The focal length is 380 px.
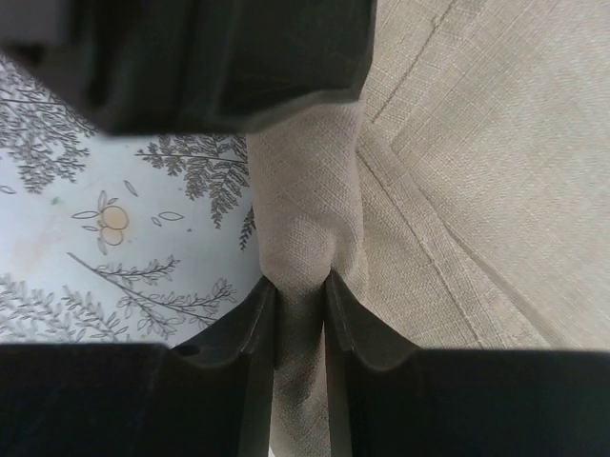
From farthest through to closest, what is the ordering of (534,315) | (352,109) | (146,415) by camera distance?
(534,315)
(352,109)
(146,415)

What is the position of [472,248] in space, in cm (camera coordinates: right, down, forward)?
(6.6, 0.6, 14.7)

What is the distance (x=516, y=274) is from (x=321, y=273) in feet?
0.28

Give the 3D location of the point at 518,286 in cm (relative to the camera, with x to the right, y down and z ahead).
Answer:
(8.8, 2.2, 15.3)

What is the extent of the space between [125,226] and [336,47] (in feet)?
0.36

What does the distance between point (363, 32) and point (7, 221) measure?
149mm

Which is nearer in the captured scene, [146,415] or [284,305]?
[146,415]

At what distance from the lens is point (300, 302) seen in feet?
0.41

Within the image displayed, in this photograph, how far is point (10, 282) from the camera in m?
0.15

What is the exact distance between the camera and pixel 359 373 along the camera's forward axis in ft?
0.21

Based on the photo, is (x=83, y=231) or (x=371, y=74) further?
(x=83, y=231)

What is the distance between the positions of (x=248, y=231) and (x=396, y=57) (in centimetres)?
8.3

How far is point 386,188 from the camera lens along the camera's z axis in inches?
5.39

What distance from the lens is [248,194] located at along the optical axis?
14.4 centimetres

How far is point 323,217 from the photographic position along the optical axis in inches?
4.72

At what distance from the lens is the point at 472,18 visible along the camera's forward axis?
0.403 ft

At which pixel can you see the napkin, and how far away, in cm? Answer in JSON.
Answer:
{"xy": [477, 171], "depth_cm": 13.7}

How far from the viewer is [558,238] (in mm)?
148
